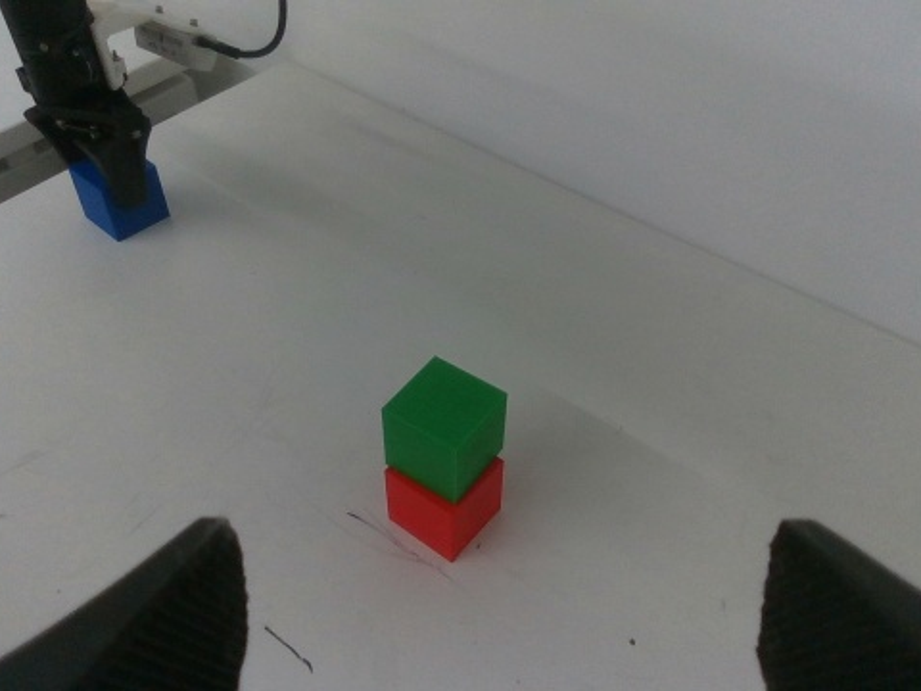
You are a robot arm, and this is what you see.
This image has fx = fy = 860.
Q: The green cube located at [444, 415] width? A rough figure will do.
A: approximately 0.07 meters
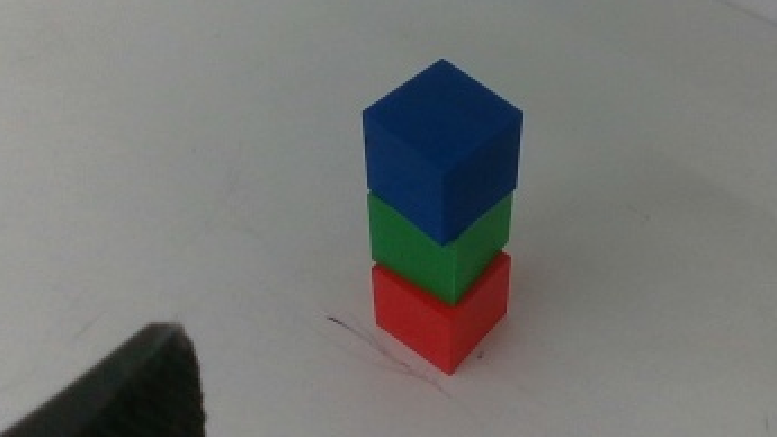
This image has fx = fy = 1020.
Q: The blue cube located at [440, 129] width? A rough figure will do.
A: approximately 0.07 meters
